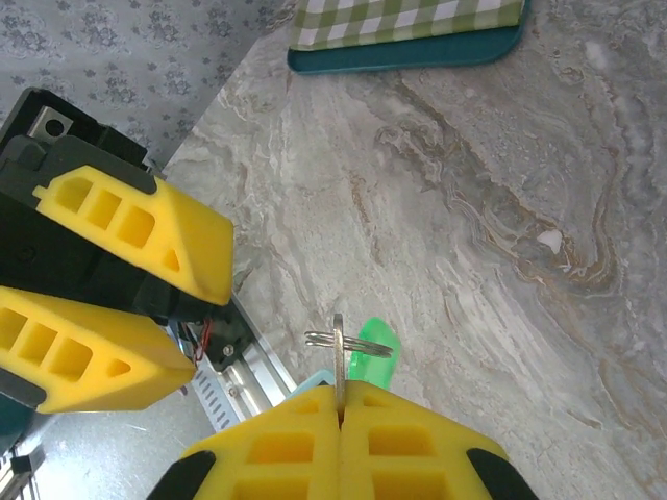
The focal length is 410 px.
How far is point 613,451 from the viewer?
0.304 meters

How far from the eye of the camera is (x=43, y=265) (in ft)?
0.486

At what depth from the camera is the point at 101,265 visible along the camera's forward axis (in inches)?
6.54

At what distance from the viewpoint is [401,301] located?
0.416 metres

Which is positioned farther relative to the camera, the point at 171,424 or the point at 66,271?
the point at 171,424

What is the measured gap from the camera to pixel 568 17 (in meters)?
0.393

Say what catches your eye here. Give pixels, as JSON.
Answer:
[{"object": "keyring", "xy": [339, 338]}]

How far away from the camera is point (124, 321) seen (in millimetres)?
145

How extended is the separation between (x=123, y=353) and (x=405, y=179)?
37.5 cm

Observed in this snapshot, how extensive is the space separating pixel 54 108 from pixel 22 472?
2.599 ft

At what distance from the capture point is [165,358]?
0.119 meters

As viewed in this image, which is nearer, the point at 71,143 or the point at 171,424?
the point at 71,143

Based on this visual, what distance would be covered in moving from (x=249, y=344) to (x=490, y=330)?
286mm

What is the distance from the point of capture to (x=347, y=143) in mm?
496

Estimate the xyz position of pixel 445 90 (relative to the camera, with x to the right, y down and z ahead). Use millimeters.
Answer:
(121, -176, 443)

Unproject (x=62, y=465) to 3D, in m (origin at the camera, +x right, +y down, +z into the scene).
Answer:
(-0.437, 0.344, 0.645)

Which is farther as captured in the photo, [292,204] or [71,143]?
[292,204]

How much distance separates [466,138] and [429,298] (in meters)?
0.170
